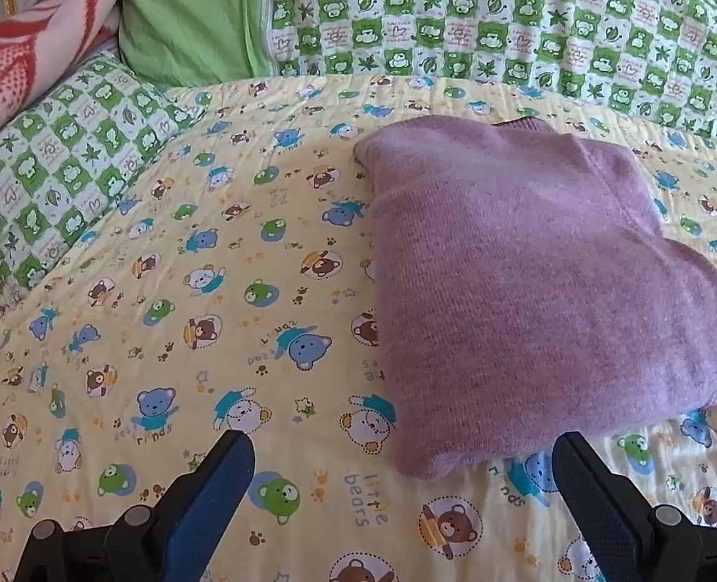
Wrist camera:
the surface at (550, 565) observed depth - 129 mm
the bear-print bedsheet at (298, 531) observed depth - 158 mm
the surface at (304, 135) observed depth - 397 mm
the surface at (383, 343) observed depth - 192 mm
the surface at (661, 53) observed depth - 327 mm
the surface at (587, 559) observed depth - 127 mm
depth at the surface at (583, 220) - 215 mm
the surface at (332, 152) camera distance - 379 mm
